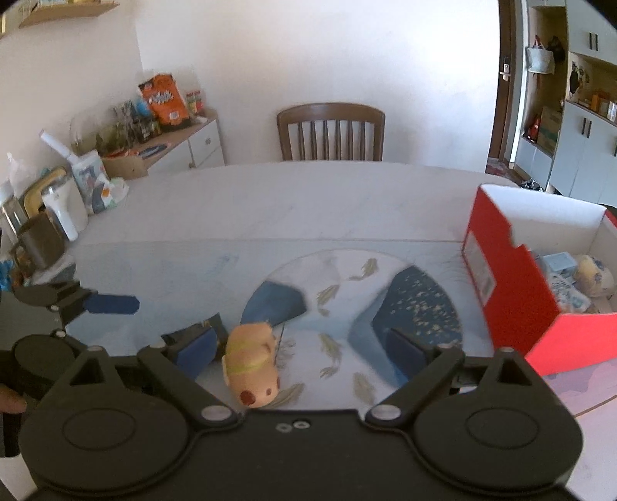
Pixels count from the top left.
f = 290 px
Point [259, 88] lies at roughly 106.7 cm from the camera.
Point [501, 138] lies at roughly 237.2 cm from the camera.
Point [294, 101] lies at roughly 109.9 cm from the camera.
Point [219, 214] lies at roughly 49.4 cm from the camera.
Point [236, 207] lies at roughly 50.8 cm from the camera.
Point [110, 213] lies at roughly 56.7 cm from the camera.
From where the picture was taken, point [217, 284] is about 36.2 cm away.
